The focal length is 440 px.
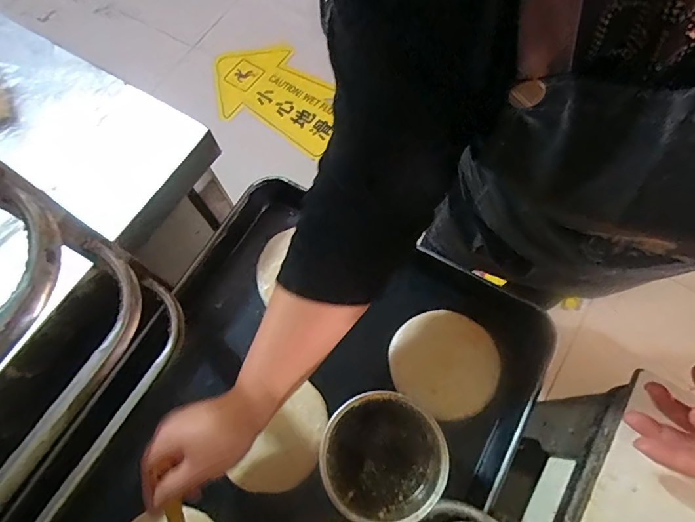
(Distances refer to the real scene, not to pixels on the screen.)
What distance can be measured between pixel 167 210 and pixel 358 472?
1.111 feet

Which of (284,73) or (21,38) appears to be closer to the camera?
(21,38)

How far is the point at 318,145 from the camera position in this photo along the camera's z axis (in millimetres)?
1504

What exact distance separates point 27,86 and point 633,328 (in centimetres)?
161.0

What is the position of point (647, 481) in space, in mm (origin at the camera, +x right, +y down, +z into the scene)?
(235, 172, 347)

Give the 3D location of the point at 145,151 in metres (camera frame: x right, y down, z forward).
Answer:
(-0.287, -0.155, 0.629)

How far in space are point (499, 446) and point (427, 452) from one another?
0.101 metres

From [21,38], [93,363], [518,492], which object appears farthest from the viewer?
[21,38]

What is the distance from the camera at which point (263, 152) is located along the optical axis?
5.150 ft

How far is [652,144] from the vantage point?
0.208 meters

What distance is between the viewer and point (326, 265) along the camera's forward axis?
0.356 meters

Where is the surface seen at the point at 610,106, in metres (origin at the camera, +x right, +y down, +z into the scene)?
(0.117, -0.068, 0.196)

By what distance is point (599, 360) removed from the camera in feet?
4.636

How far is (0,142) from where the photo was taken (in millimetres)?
501

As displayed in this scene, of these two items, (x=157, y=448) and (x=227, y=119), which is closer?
(x=157, y=448)

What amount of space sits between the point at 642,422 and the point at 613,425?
4.0cm

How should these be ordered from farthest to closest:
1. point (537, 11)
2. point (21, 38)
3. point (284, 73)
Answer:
1. point (284, 73)
2. point (21, 38)
3. point (537, 11)

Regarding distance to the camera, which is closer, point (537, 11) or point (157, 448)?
point (537, 11)

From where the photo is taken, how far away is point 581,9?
0.168 m

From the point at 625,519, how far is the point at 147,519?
1.430 feet

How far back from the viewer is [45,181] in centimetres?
56.8

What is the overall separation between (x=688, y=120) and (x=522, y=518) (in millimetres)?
394

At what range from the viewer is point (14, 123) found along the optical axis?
49.7 cm
